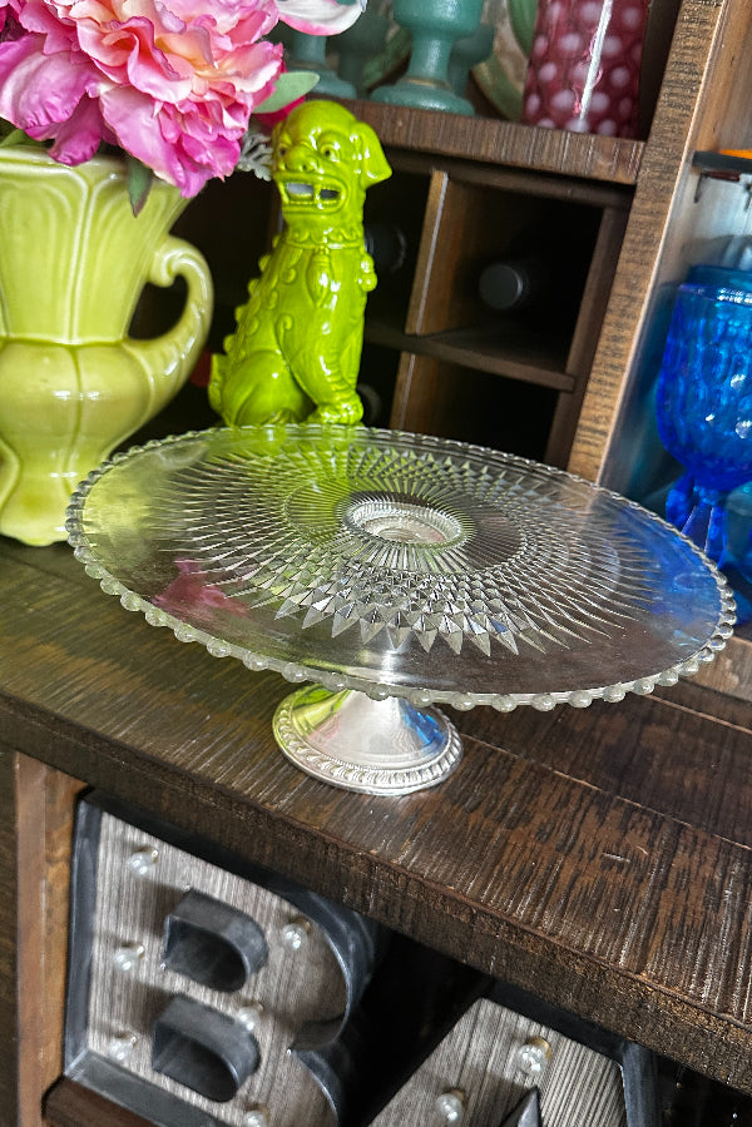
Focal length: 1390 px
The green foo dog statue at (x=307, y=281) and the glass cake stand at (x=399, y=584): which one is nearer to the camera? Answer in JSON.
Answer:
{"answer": "glass cake stand"}
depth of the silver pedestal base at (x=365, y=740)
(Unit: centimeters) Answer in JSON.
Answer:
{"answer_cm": 66.0}
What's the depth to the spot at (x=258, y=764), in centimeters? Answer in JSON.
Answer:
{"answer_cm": 65.1}
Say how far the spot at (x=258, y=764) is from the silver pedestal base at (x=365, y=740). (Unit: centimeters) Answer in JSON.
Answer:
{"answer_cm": 5.2}
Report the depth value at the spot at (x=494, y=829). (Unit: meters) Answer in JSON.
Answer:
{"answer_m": 0.629}
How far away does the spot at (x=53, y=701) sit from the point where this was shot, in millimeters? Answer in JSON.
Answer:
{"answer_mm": 665}
